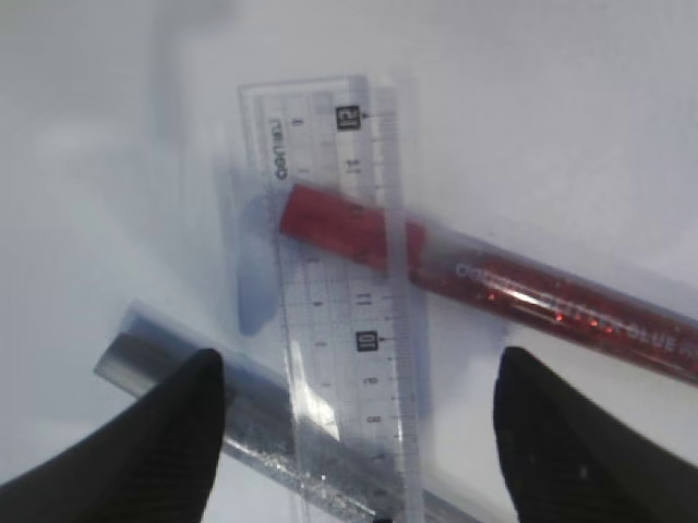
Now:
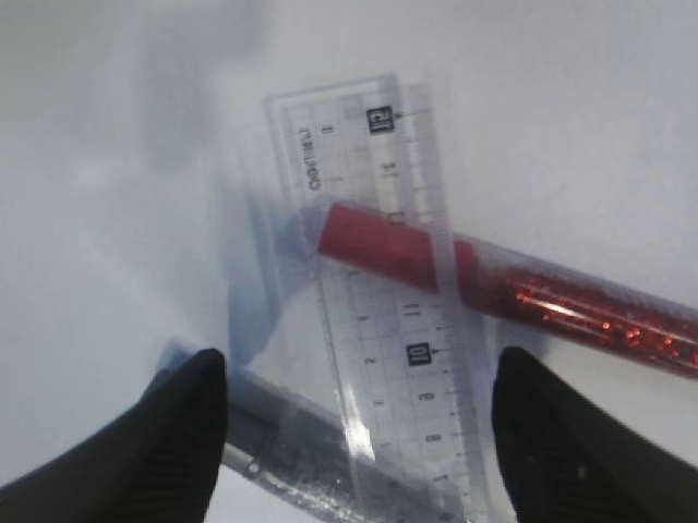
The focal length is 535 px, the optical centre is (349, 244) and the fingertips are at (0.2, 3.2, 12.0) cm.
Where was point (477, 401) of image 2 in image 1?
[420, 386]
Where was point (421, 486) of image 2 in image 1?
[360, 463]
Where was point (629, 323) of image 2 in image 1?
[586, 312]
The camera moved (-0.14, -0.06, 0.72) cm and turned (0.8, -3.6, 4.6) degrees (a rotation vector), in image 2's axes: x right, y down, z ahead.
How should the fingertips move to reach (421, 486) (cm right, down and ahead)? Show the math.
In image 1: (360, 463)
Lens distortion: small
Without the rotation = (360, 463) rotated by (-0.8, 3.6, -4.6) degrees = (412, 470)
Disparity in y = 470 - 486 = -16 px
Pixels from centre = 470 - 244 = 226 px
Depth = (focal length · move down - pixels from centre · move ahead) / disparity = (535 · (-0.06) - 226 · 0.72) / (-16) = (-32.1 - 162.72) / (-16) = -194.82 / (-16) = 12.2 cm
Right of the camera = (x - centre x) · depth / focal length = (421 - 349) · 12.2 / 535 = 1.6 cm
Down from the camera = (y - centre y) · depth / focal length = (486 - 244) · 12.2 / 535 = 5.5 cm
Offset = (right, down, depth) - fingertips = (1.6, 5.5, 12.2) - (0.2, 3.2, 12.0) = (1.4, 2.3, 0.2) cm
Would the fingertips close on that exact spot? no
